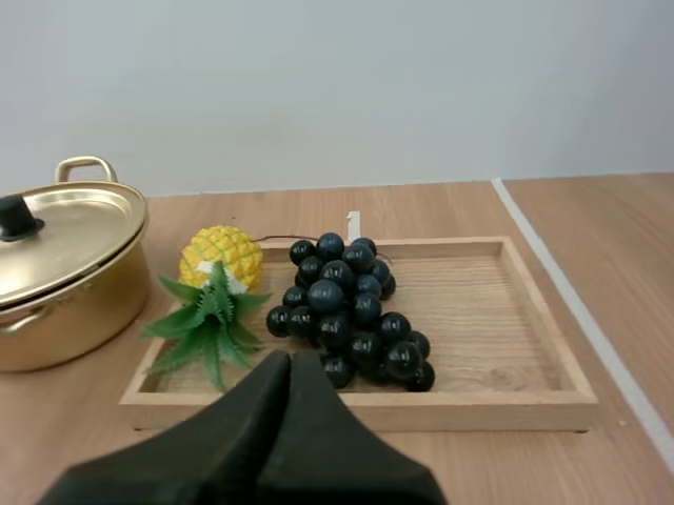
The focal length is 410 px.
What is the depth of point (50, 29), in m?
0.391
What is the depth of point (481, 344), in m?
0.265
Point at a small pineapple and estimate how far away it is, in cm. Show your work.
Pixel: (219, 257)
Edge pixels: (181, 254), (263, 260)
Size in pixels = sqrt((263 - 181)^2 + (260 - 254)^2) = 82 px
Physical size ≈ 5.7 cm
Depth = focal length * physical size / size in pixels = 410 * 5.7 / 82 = 28.5 cm
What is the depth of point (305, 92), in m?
0.419
